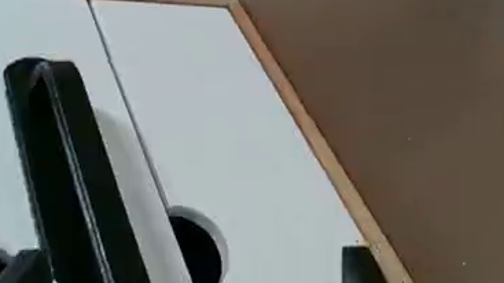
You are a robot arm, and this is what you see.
The black bar handle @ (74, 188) lies ahead of the gripper tips, along the gripper axis, by 1.6 inches.
The drawer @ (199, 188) lies ahead of the gripper tips, along the gripper axis, by 3.6 inches.
With the gripper as reference, the black bar handle sits to the left.
The up/down move of the end effector in its own frame that lines it up with the black bar handle is 0.2 inches up.
